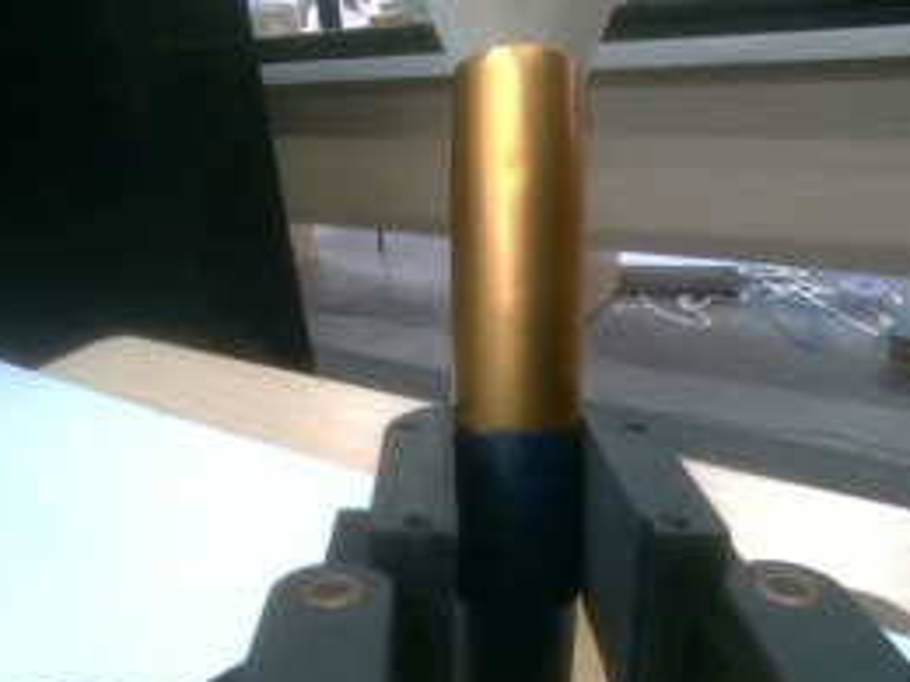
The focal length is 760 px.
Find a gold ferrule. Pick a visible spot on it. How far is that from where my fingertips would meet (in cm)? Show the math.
Where the fingertips would meet: pixel (503, 479), depth ≈ 11.2 cm
Gold ferrule: pixel (519, 250), depth ≈ 8.0 cm
Forward = object depth − fingertip depth = 8.0 − 11.2 = -3.2 cm
Right of the fingertips ≈ -0.1 cm
Down from the fingertips ≈ -2.6 cm
Distance = √(forward² + right² + down²) = √((-3.2)² + (-0.1)² + (-2.6)²) = 4.1 cm
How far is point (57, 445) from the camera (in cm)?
40.2
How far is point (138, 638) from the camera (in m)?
0.27
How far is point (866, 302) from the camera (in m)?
1.84
